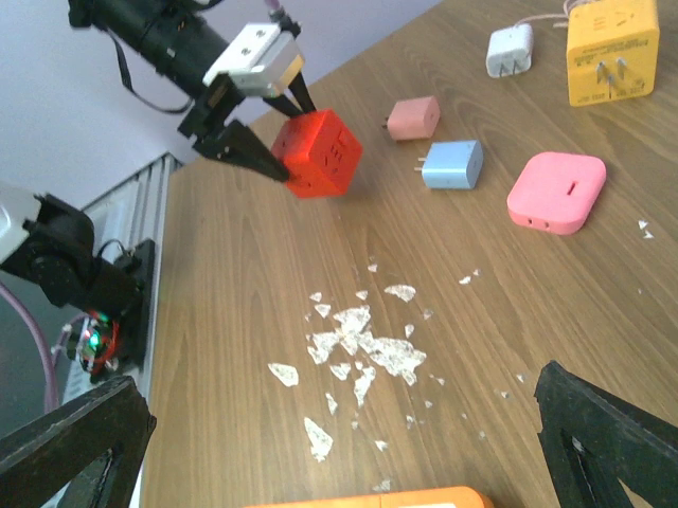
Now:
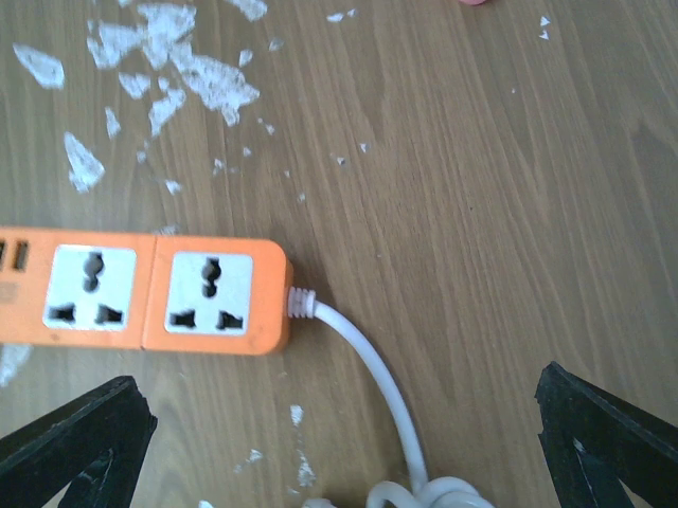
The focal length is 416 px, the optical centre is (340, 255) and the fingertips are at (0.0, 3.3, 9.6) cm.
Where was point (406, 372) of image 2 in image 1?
out of view
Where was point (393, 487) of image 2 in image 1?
out of view
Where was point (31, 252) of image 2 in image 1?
out of view
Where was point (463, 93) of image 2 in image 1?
[592, 307]
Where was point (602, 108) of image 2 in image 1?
out of view
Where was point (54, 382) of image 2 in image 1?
out of view
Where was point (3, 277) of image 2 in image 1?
out of view
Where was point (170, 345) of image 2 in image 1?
out of view
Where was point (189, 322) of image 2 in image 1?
out of view
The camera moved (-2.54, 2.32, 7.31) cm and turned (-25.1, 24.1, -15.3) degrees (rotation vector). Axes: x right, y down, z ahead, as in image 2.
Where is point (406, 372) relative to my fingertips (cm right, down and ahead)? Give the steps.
In image 1: out of view, so can't triangulate
Depth by eye ~ 19.7 cm
Right of the camera = (x - centre x) * depth / focal length = (406 - 340) * 19.7 / 416 = 3.1 cm
Down from the camera = (y - centre y) * depth / focal length = (372 - 255) * 19.7 / 416 = 5.5 cm
Offset = (right, down, depth) - fingertips = (3.1, 5.5, 19.7) - (0.0, 3.3, 9.6) = (3.1, 2.2, 10.1) cm
Between the fingers? no
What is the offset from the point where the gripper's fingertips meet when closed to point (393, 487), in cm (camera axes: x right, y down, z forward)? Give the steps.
In image 1: out of view, so can't triangulate
Depth by eye ~ 16.6 cm
Right of the camera = (x - centre x) * depth / focal length = (393 - 340) * 16.6 / 416 = 2.1 cm
Down from the camera = (y - centre y) * depth / focal length = (487 - 255) * 16.6 / 416 = 9.3 cm
Offset = (right, down, depth) - fingertips = (2.1, 9.3, 16.6) - (0.0, 3.3, 9.6) = (2.1, 6.0, 7.0) cm
Between the fingers? no
